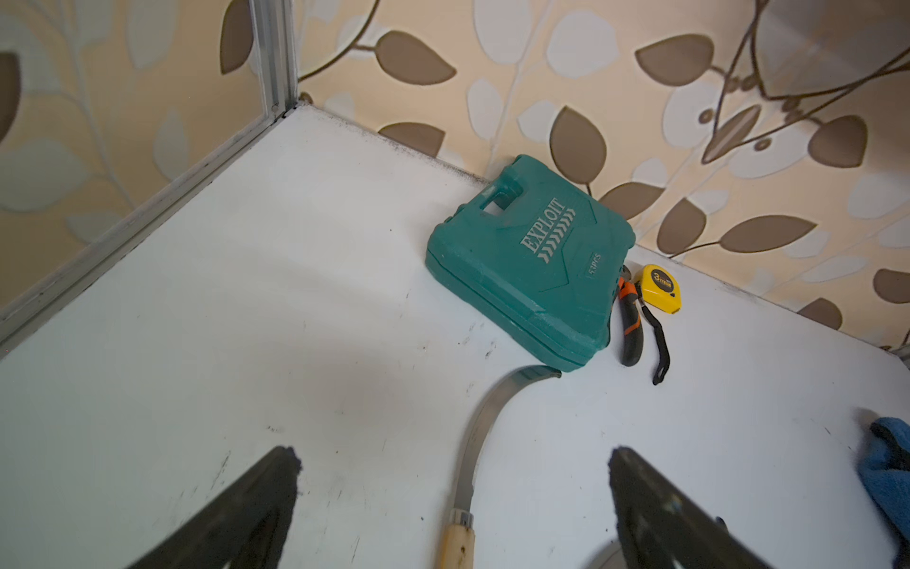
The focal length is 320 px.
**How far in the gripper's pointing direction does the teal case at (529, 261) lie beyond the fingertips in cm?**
23.3

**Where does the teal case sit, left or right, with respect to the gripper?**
right

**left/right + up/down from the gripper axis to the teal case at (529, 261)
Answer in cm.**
right 7.6; down 3.9

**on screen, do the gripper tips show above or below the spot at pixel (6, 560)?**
above

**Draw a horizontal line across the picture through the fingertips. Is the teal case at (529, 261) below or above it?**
above

